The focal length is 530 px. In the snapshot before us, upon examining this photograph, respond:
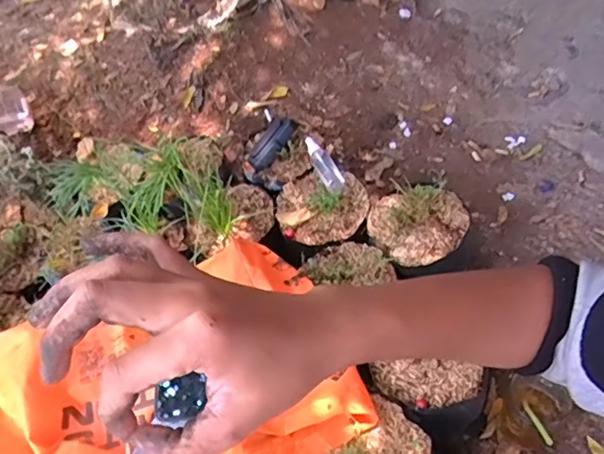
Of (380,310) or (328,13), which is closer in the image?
(380,310)

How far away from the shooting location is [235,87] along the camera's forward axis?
4.041 ft

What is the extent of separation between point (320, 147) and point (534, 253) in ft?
1.337

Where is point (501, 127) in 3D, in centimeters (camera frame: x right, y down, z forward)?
(42.6, -21.3, 113.3)

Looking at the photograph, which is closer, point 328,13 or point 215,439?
point 215,439

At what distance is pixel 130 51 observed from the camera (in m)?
1.297

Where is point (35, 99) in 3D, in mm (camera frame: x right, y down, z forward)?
(-655, -312, 1303)

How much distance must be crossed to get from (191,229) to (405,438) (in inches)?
18.92

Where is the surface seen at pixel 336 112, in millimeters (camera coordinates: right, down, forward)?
(77, -257, 1191)

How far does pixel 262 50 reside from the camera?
1.285 meters

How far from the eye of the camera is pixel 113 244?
255 mm

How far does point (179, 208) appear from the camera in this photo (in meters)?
0.921

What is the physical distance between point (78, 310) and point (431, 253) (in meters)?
0.623

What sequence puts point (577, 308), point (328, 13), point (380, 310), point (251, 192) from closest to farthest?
point (380, 310)
point (577, 308)
point (251, 192)
point (328, 13)

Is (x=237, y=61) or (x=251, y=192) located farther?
(x=237, y=61)

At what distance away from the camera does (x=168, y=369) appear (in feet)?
0.711

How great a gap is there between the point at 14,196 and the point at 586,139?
3.637 feet

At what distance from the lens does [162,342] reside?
0.218 meters

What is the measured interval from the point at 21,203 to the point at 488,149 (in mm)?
948

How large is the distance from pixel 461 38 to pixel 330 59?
1.182ft

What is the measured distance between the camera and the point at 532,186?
1.015 m

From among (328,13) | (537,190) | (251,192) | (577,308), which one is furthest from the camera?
(328,13)

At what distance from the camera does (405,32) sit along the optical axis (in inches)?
53.88
